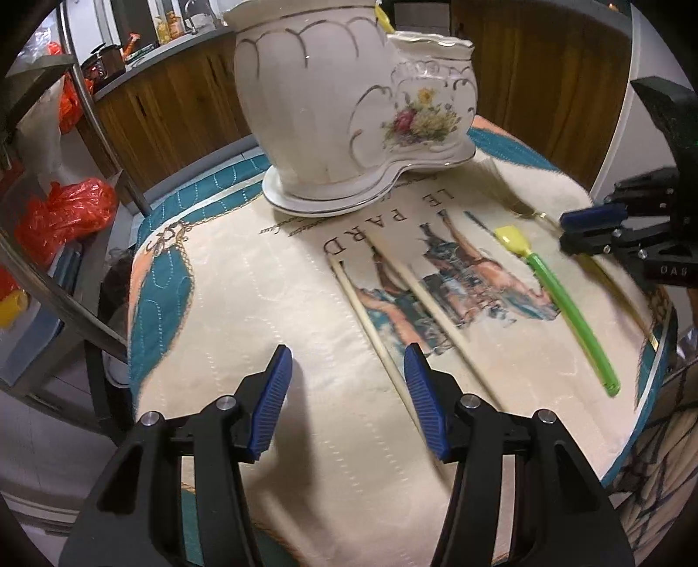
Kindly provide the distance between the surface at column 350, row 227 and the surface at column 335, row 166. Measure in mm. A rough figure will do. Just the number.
46
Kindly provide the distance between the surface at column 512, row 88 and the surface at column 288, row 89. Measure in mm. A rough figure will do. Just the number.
563
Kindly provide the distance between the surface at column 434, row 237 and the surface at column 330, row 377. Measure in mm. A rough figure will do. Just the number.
109
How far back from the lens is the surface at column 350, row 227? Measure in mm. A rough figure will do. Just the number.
179
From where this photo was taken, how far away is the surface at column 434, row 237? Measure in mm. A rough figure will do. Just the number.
167
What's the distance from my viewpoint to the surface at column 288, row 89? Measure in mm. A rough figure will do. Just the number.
99
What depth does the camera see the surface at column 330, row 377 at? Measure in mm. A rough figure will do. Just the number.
123
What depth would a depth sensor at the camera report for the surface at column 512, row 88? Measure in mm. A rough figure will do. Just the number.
364
